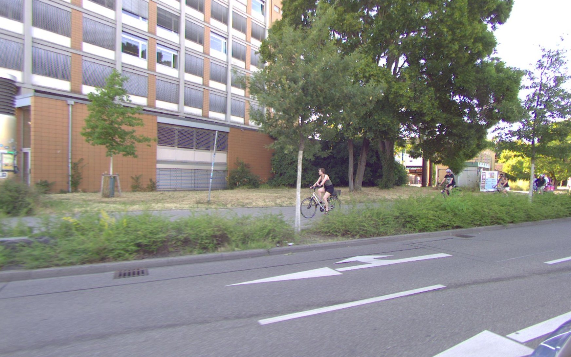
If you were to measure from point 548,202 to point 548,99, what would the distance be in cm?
411

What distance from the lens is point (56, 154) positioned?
678 inches

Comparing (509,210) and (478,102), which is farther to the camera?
(478,102)

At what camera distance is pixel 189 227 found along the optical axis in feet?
22.1

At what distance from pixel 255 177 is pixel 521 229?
1799 cm

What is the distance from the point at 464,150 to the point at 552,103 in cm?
951

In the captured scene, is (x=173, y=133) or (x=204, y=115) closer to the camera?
(x=173, y=133)

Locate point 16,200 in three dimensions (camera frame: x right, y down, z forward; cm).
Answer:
(-828, 64, 1011)

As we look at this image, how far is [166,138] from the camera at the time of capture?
21.9 meters

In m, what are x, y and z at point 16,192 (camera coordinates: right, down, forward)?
(-8.18, 0.43, 10.01)

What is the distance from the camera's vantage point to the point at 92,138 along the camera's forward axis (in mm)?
13658

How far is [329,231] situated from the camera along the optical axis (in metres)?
8.59

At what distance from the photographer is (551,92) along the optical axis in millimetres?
13100

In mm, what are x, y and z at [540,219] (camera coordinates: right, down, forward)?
(9537, 1470, 12043)

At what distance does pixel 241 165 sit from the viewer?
2508 centimetres

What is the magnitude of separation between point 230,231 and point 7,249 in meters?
3.75

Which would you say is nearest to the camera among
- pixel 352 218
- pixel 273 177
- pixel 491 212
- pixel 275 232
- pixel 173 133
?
pixel 275 232

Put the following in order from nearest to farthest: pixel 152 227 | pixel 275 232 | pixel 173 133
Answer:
1. pixel 152 227
2. pixel 275 232
3. pixel 173 133

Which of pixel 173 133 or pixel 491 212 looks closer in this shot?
pixel 491 212

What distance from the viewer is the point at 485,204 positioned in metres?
11.0

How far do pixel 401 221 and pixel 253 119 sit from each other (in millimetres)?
5034

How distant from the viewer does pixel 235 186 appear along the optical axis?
24.7m

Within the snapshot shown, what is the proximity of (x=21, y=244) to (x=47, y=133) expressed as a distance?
46.1 feet
